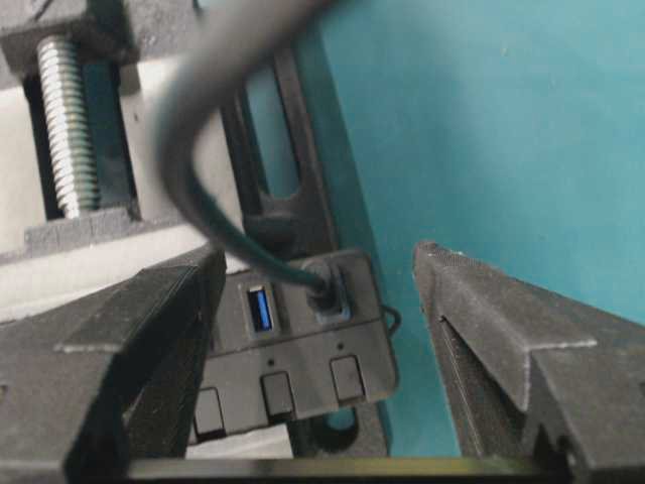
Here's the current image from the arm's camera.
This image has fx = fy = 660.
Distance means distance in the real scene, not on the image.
- dist the spot at 634,300 to the spot at 236,174?
- 0.156 m
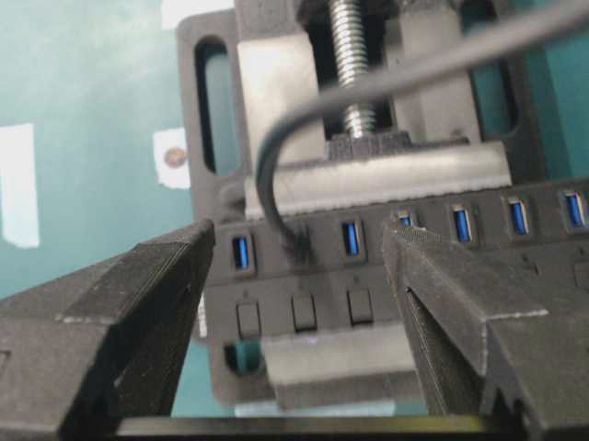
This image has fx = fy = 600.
- dist the spot at 447,162 to the spot at 437,223?
- 0.024 m
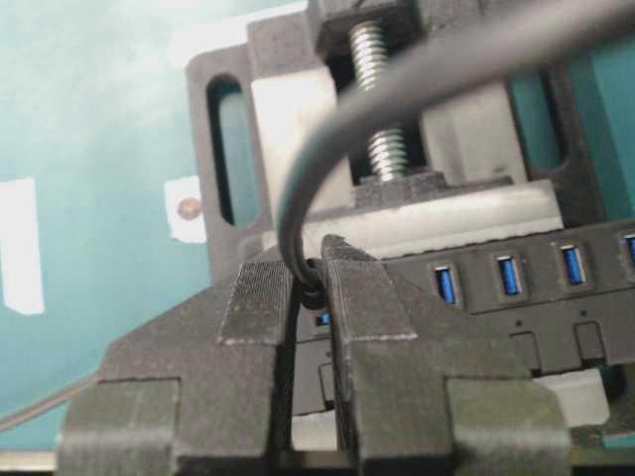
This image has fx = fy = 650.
- dist the spot at 532,233 to the spot at 91,315?
- 0.183 m
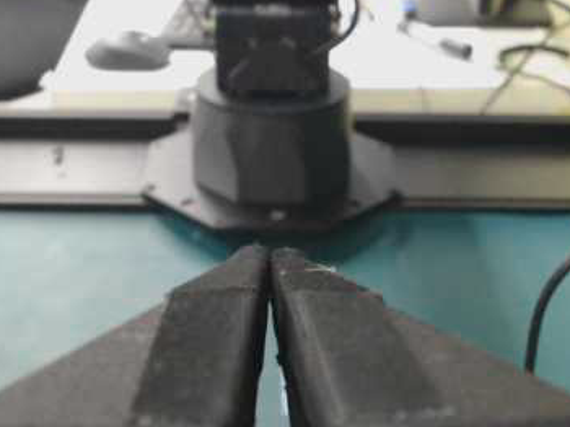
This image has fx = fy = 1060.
- dist the spot at 105,69 to the spot at 157,20?
- 0.165 m
